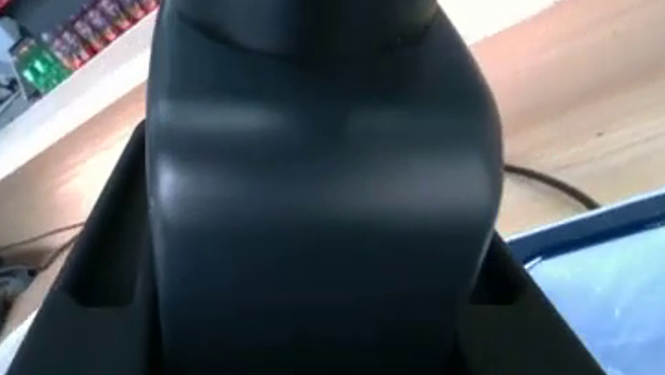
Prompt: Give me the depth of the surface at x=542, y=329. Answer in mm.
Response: 86 millimetres

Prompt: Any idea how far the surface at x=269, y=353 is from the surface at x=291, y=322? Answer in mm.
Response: 6 millimetres

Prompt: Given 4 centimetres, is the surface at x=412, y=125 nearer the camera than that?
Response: No

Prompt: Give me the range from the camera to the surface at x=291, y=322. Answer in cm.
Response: 7.3 centimetres

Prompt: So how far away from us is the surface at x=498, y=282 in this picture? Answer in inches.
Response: 3.8 inches

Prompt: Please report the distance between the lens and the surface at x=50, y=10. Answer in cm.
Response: 194.3 centimetres

